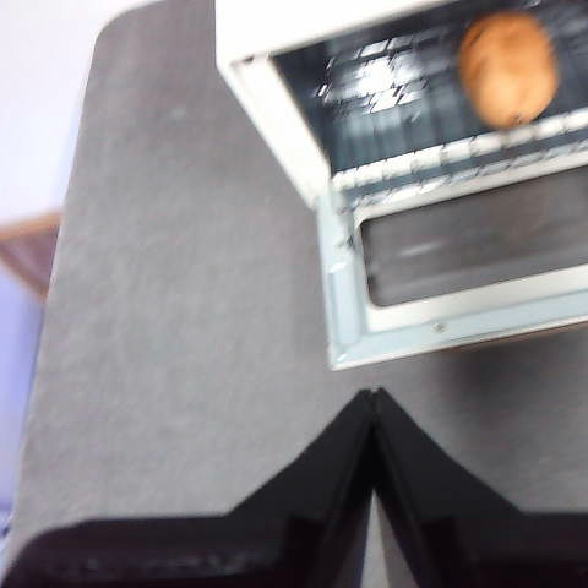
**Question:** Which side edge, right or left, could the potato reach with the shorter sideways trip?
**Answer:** right

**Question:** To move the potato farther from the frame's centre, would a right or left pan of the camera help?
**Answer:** left

